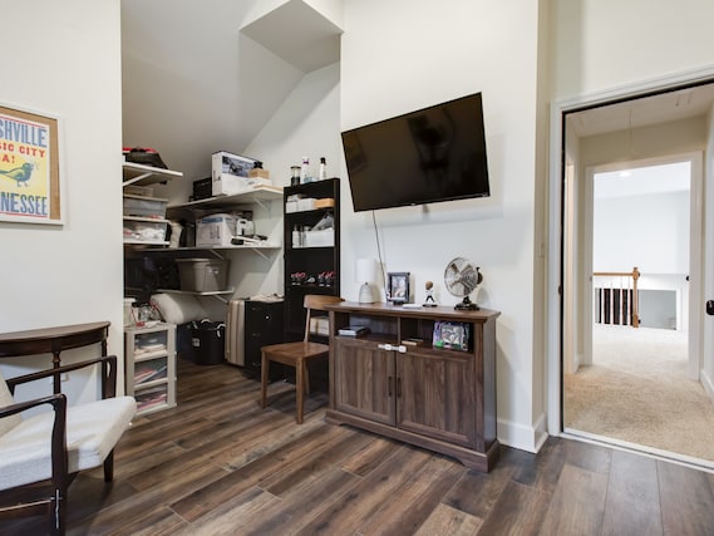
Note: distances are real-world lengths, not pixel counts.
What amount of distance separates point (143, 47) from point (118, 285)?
191cm

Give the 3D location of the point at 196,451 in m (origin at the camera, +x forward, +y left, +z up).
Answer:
(2.16, 0.95, -1.08)

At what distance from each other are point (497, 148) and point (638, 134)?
8.11ft

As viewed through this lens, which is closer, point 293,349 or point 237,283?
point 293,349

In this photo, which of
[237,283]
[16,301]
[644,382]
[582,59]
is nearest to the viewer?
[16,301]

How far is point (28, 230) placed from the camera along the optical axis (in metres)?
2.02

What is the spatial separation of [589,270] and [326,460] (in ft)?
11.5

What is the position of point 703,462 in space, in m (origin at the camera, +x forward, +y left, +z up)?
(2.10, -1.88, -1.06)

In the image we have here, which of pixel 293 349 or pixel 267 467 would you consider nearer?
pixel 267 467

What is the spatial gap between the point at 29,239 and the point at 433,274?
2.45 meters

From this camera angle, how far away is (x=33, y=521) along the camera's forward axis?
1.56m

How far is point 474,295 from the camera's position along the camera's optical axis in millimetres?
2421

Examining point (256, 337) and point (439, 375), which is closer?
point (439, 375)

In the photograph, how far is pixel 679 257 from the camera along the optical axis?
7.28 m

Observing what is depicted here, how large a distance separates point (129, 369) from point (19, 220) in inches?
47.2

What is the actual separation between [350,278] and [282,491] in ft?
5.25

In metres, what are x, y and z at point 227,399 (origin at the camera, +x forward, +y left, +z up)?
(2.98, 1.06, -1.07)

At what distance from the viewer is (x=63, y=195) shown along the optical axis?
213cm

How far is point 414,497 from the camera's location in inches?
69.7

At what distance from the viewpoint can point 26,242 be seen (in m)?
2.01

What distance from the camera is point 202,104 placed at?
355cm

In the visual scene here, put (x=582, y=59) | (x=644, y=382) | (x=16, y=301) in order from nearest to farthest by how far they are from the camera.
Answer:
(x=16, y=301) → (x=582, y=59) → (x=644, y=382)

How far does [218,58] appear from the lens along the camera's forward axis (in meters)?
3.20
